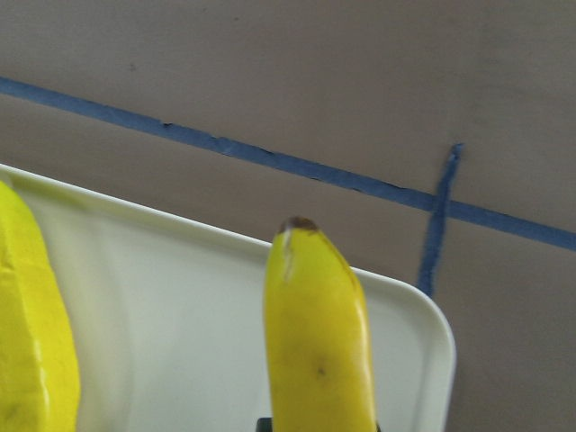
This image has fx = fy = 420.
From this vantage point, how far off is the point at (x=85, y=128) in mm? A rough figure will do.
247
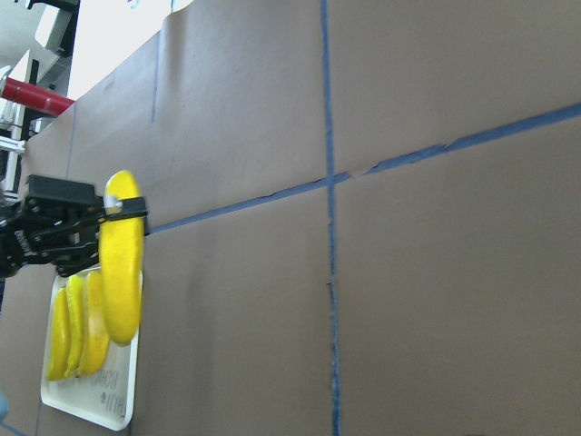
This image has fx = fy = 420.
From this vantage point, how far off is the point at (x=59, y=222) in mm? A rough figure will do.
473
